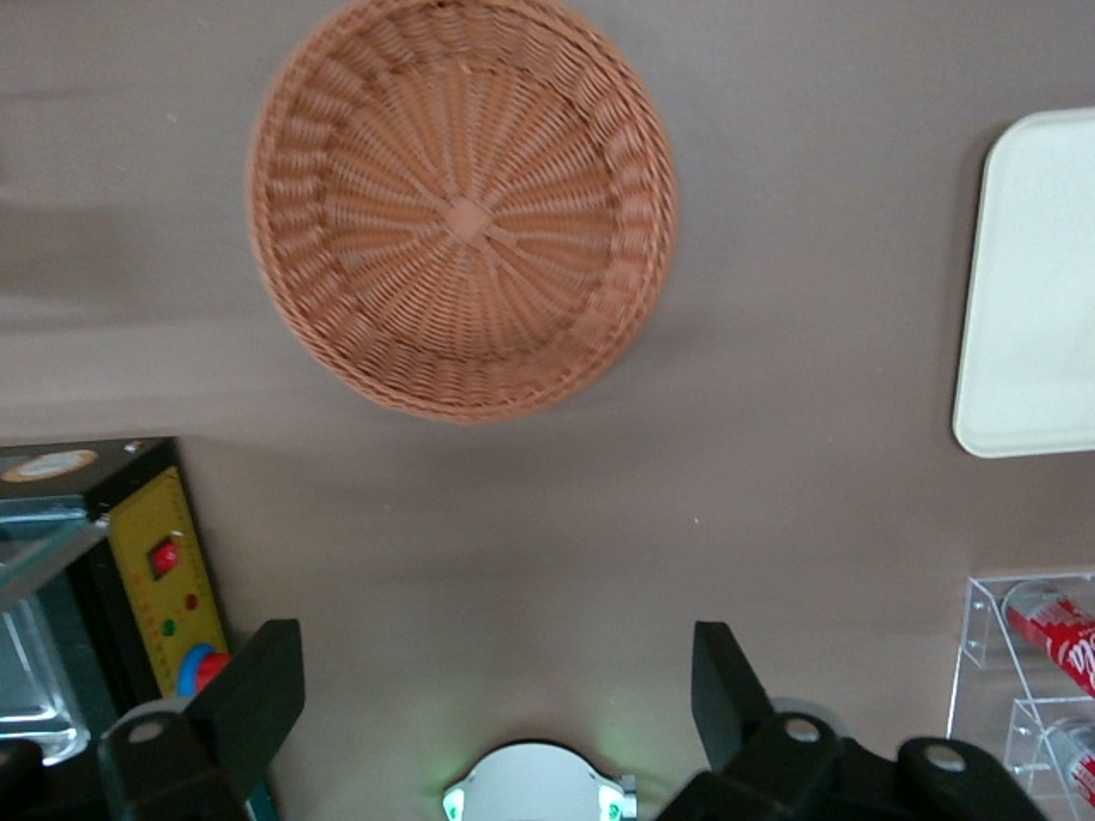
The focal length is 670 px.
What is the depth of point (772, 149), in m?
0.49
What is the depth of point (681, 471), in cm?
57.4
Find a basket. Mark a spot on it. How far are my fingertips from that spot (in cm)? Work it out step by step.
Where the fingertips would meet: pixel (503, 632), depth ≈ 16.3 cm
Basket: pixel (462, 204), depth ≈ 49.6 cm
Ahead = object depth - fingertip depth = 49.6 - 16.3 = 33.3 cm
Right of the fingertips ≈ -5.5 cm
Down from the fingertips ≈ -21.4 cm
Straight-line distance = √(ahead² + right² + down²) = √(33.3² + (-5.5)² + (-21.4)²) = 40.0 cm
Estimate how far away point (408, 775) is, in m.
0.69
